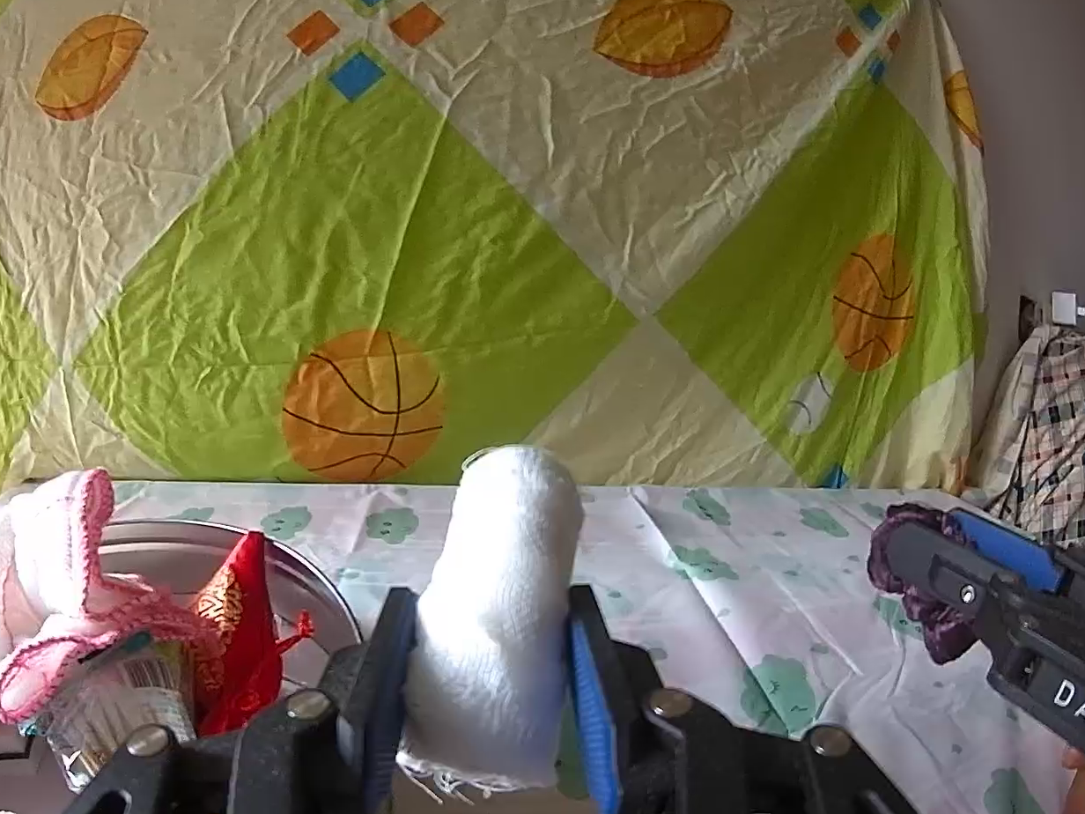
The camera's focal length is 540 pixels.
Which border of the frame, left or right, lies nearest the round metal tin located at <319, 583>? left
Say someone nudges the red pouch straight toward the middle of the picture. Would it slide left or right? right
